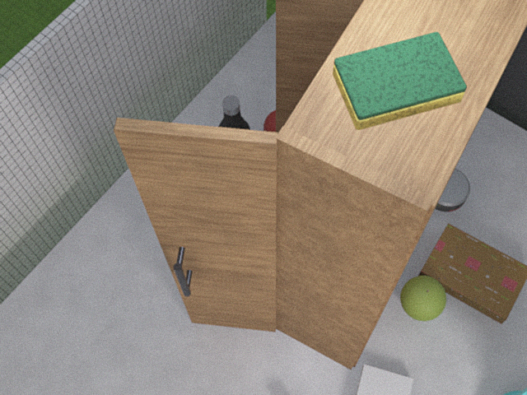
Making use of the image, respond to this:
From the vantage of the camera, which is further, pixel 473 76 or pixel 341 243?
pixel 341 243

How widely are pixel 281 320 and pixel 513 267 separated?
17.26 inches

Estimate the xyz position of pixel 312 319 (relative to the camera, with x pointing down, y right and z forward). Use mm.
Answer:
(190, 76, 1091)

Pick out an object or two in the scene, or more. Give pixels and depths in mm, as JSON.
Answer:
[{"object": "sponge", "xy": [398, 80], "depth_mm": 643}]

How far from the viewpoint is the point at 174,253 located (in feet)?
3.091

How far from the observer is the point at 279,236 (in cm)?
85.9

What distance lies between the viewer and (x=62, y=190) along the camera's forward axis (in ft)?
4.626

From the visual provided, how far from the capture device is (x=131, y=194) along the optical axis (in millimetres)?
1385

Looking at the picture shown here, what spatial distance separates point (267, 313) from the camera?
1.159m

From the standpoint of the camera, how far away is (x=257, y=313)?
116.6cm

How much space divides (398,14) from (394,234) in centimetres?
22.1

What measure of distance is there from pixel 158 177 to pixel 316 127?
0.606 ft

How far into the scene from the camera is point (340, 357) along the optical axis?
1.197m

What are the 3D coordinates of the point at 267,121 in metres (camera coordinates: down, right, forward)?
(-0.150, 0.007, 1.383)

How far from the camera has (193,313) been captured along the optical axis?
1213 millimetres

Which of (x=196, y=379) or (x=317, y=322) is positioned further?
(x=196, y=379)

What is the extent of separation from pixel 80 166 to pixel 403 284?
0.674 m

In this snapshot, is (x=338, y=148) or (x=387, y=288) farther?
(x=387, y=288)
